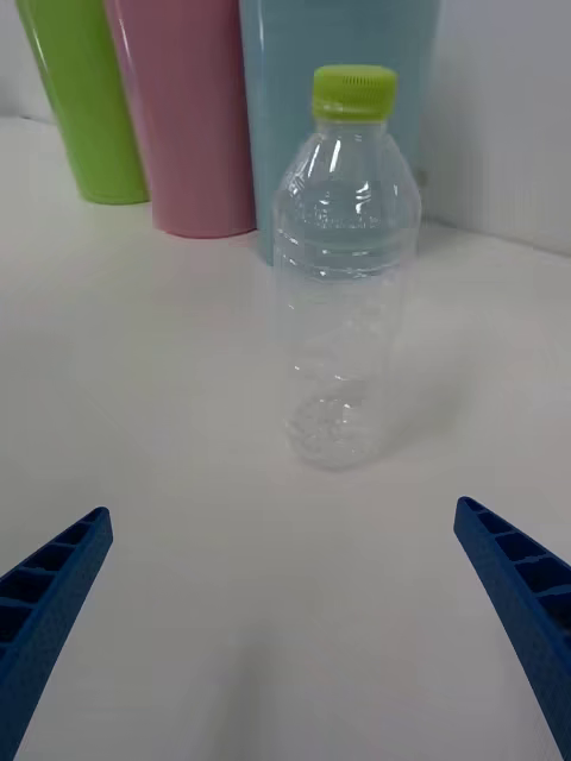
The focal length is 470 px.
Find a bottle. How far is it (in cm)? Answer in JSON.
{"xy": [345, 228], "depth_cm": 19.7}
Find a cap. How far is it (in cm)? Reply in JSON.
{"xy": [336, 93], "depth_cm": 16.6}
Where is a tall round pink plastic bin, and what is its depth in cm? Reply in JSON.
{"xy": [183, 80], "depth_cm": 41.9}
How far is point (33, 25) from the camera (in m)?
0.481
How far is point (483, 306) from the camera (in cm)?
41.0
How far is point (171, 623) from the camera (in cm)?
21.9
